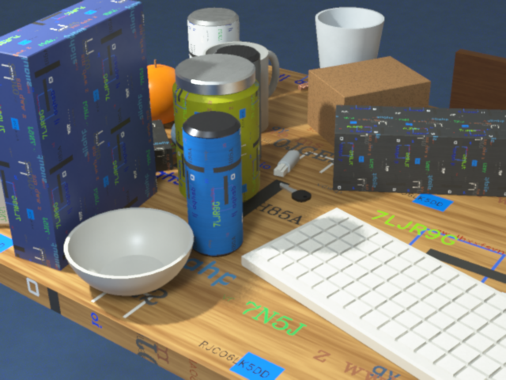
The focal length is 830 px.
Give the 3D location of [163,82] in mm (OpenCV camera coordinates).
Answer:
(-111, -132, 1019)

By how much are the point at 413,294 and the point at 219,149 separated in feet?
0.695

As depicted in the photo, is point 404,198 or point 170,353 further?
point 404,198

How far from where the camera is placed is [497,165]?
87.2cm

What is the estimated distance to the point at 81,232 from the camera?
775 mm

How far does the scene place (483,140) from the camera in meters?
0.859

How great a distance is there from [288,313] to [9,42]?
1.099ft

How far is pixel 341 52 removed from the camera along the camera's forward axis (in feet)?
3.466

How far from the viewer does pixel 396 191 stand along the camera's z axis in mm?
900

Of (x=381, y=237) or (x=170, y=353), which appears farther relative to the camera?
(x=381, y=237)

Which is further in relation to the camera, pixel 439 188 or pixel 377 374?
pixel 439 188

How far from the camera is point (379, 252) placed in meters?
0.772

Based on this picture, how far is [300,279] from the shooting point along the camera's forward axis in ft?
2.412

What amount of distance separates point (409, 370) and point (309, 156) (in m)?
0.381

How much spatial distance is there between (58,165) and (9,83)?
8.7cm

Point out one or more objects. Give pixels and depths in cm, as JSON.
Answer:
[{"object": "box", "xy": [73, 123], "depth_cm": 74.9}, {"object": "key", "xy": [297, 193], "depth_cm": 89.6}]

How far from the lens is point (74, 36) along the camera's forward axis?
72.3 cm

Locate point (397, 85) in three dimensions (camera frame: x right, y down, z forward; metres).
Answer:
(0.170, -0.124, 0.974)
